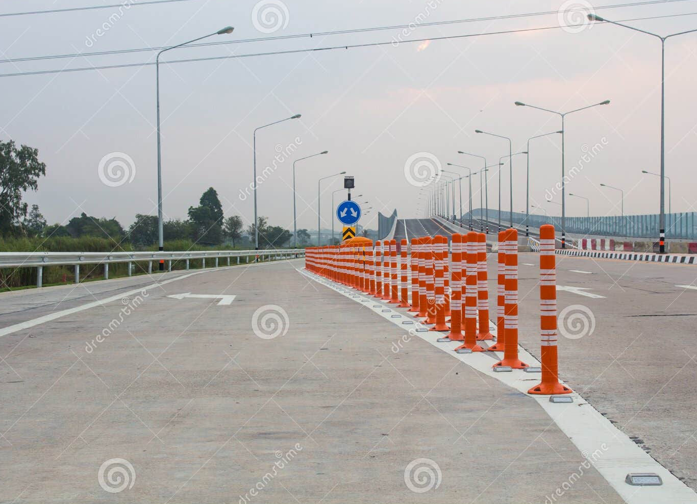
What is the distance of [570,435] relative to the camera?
18.4 ft

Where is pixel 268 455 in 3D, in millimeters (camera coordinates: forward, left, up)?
(5160, 458, -1169)

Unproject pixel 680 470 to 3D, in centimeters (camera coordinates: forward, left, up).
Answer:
(471, -174, -114)

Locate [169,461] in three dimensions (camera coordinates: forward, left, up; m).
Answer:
(5.04, 1.00, -1.17)

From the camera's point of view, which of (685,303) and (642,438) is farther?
(685,303)

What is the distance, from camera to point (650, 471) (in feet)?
15.4

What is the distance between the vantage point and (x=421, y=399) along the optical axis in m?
6.93

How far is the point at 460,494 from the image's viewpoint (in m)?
4.33

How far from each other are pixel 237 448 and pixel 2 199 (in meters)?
75.0

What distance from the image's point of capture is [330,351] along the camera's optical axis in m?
9.88

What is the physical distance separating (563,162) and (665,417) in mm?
66352

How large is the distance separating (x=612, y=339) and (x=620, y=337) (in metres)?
0.19

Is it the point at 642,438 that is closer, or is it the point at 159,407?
the point at 642,438

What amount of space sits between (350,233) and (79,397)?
29.8 metres

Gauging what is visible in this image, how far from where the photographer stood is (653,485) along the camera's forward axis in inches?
174

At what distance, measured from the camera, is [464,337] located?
10730mm

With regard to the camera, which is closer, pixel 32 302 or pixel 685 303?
pixel 685 303

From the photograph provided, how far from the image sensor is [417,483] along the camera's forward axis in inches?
178

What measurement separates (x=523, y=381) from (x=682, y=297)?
992cm

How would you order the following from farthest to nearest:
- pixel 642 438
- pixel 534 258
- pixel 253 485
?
pixel 534 258, pixel 642 438, pixel 253 485

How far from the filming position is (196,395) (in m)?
7.26

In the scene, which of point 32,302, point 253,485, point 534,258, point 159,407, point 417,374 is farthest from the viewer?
point 534,258

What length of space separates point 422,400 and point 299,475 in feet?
7.58
